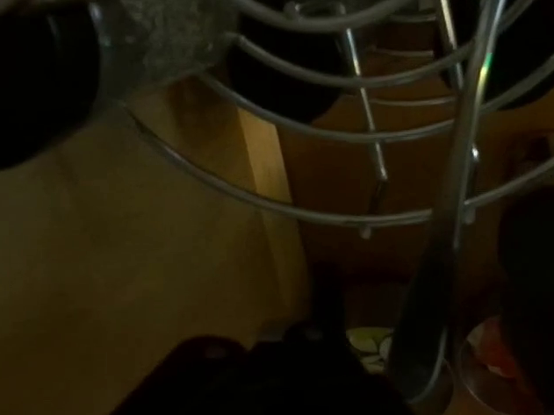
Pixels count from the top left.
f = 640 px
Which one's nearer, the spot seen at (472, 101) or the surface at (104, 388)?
spot seen at (472, 101)

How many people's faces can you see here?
None

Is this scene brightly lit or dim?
The scene is very dim, with much of it lost in dark shadow.

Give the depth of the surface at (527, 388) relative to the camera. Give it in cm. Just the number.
35.5

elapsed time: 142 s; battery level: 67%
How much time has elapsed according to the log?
142 s

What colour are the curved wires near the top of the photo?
The curved wires are a silvery grey.

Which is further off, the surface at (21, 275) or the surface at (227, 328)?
surface at (227, 328)

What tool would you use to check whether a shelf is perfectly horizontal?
A spirit level

